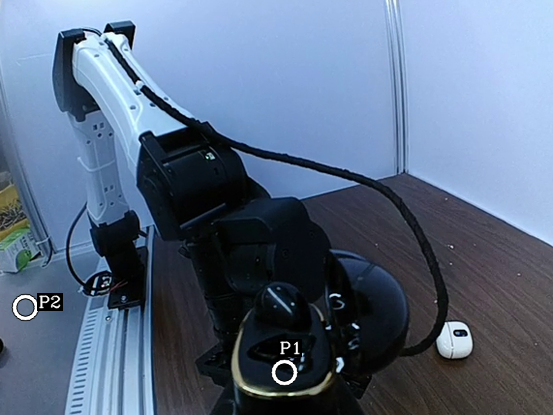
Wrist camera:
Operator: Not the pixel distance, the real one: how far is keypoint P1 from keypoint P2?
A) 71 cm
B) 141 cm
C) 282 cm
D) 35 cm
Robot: A)
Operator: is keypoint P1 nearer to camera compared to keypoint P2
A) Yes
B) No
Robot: A)
